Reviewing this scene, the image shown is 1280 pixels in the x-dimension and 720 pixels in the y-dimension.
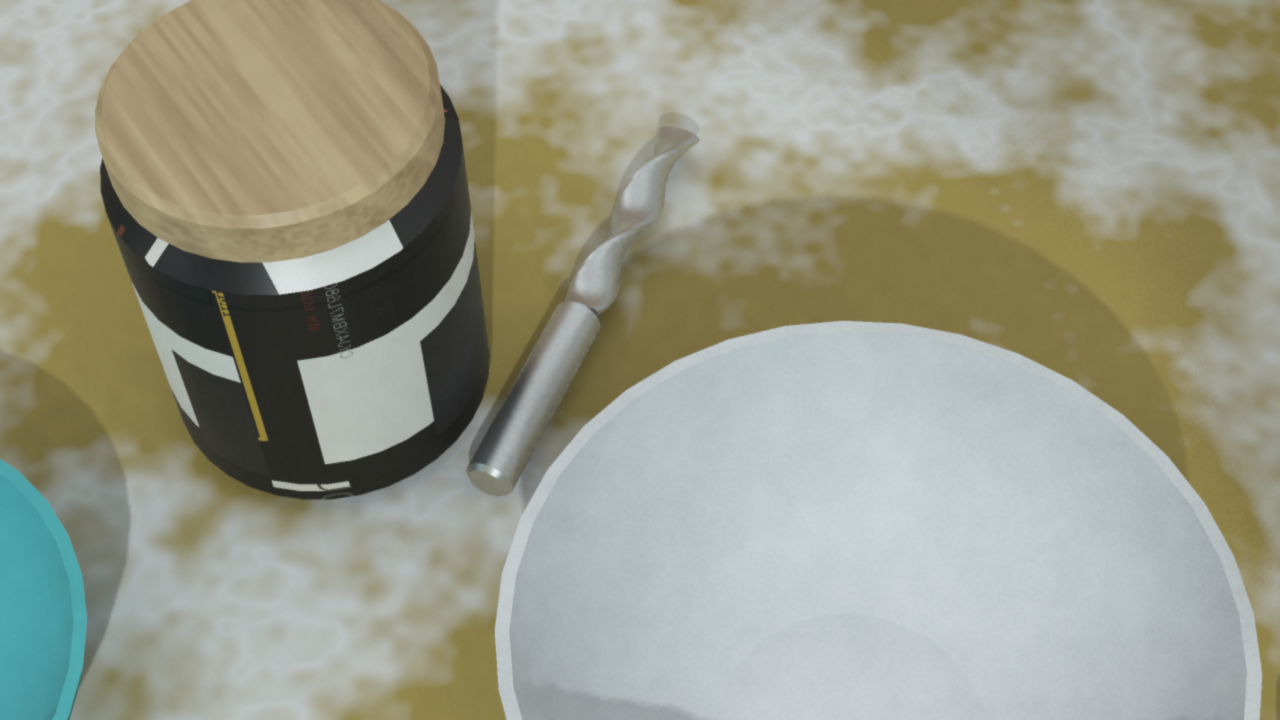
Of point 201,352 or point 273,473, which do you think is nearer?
point 201,352

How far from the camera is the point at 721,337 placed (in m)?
0.501

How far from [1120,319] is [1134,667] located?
4.77 inches

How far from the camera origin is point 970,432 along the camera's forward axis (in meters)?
0.437

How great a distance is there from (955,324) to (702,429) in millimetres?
101

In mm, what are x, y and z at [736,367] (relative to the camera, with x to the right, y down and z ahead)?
(22, 2, 429)

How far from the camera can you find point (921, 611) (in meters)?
0.445

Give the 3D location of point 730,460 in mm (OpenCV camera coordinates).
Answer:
(21, 24, 441)

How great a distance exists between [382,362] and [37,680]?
4.24 inches

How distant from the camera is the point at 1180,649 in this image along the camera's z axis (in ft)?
1.320

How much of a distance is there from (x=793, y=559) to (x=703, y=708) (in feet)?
0.143

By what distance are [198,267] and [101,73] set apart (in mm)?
189

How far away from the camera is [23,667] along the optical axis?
433mm

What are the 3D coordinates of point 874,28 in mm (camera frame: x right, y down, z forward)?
(72, -101, 570)

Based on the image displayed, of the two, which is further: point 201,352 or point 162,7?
point 162,7

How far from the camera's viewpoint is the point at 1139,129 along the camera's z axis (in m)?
0.544

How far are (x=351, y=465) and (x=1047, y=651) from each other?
0.171 meters

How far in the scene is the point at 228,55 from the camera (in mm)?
413

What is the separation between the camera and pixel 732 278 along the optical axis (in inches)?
20.18

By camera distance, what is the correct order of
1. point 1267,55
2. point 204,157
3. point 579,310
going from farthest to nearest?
point 1267,55
point 579,310
point 204,157

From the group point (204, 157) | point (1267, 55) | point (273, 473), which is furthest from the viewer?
point (1267, 55)

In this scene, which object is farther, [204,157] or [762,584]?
[762,584]

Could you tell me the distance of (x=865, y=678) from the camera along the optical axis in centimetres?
43.6
